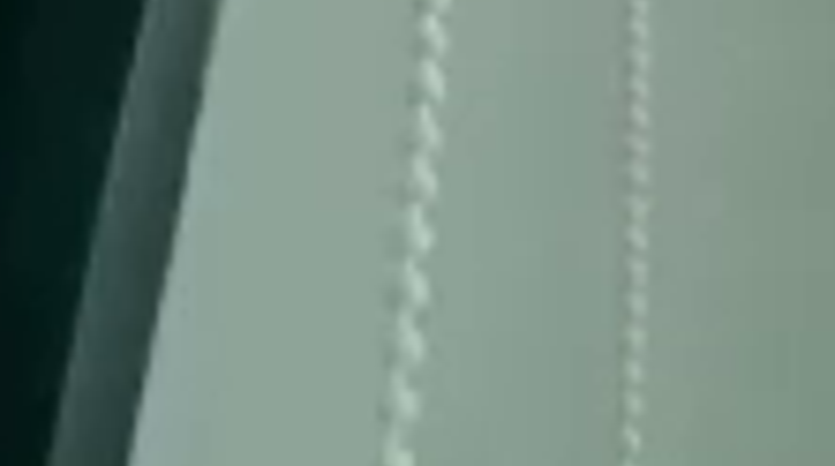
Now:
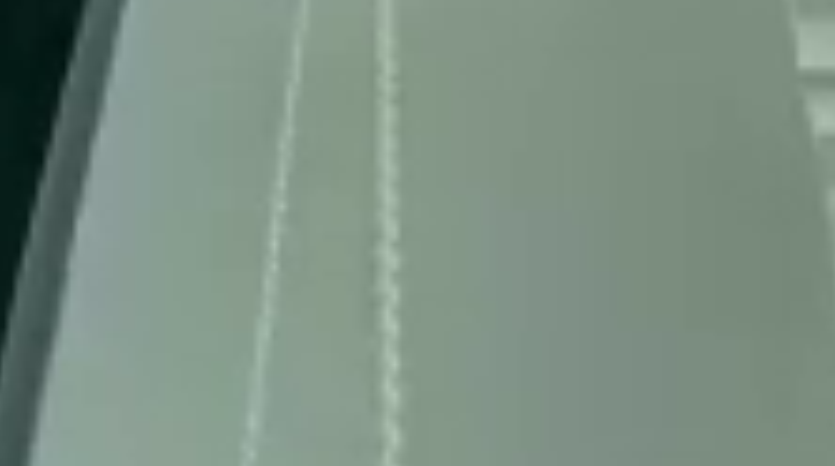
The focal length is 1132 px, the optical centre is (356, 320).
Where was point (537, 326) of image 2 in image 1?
out of view
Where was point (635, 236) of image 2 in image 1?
out of view
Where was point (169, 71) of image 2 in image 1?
out of view
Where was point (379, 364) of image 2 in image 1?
out of view
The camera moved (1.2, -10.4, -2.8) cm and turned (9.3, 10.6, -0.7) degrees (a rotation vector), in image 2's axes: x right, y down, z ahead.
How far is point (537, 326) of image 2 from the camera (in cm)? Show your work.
Match in image 1: out of view, so can't triangulate
Depth by eye ≈ 31.1 cm
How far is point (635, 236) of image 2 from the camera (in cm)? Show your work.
Match in image 1: out of view, so can't triangulate
Depth by eye ≈ 32.2 cm
